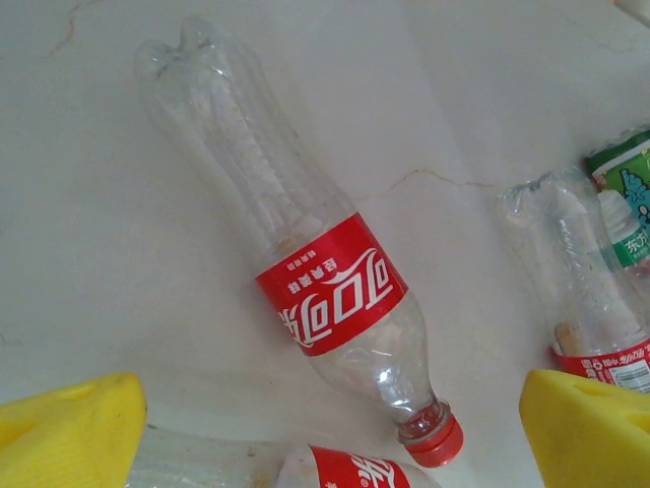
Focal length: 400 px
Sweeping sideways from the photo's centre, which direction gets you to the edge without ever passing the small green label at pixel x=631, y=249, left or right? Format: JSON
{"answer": "left"}
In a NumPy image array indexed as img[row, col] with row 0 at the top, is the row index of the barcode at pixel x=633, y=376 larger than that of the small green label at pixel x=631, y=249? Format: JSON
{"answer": "yes"}
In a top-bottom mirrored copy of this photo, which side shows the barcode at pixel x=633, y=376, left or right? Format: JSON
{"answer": "right"}
